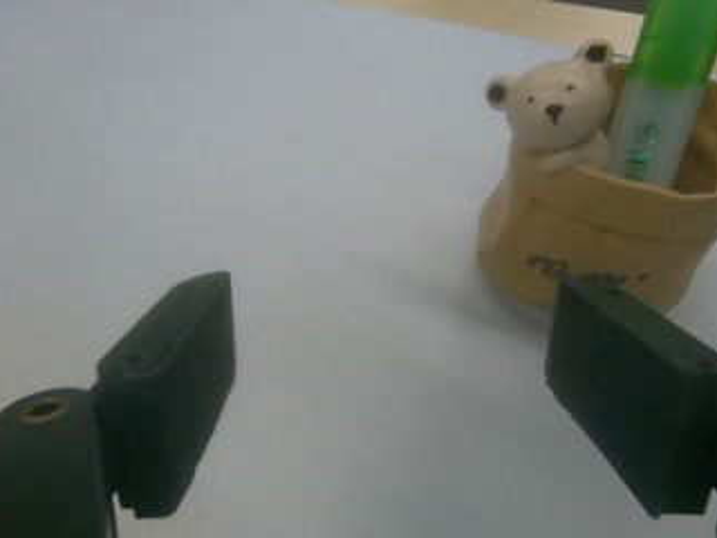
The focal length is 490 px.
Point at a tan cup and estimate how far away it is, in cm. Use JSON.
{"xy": [632, 211], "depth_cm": 14.9}
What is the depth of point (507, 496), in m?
0.170
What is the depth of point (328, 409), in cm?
19.6
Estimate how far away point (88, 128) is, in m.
0.328
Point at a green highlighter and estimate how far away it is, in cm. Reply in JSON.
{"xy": [671, 90], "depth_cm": 16.0}
